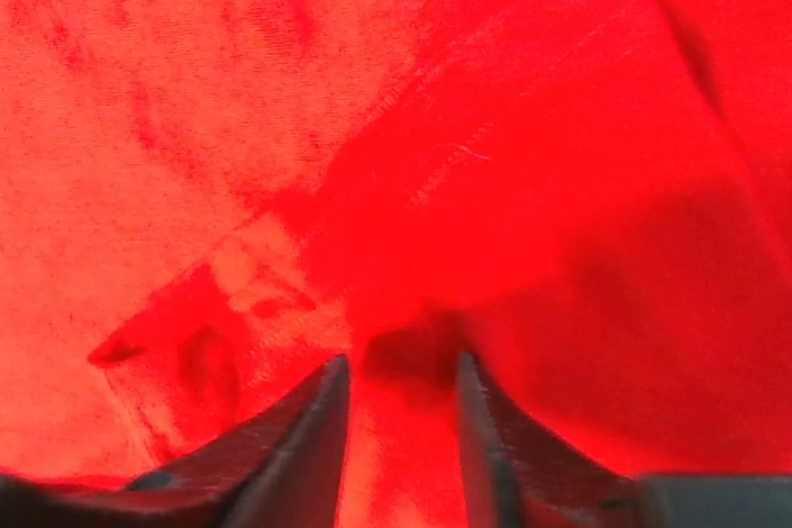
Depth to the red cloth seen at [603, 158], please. Around 12.5 centimeters
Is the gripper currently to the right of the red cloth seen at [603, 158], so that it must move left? No
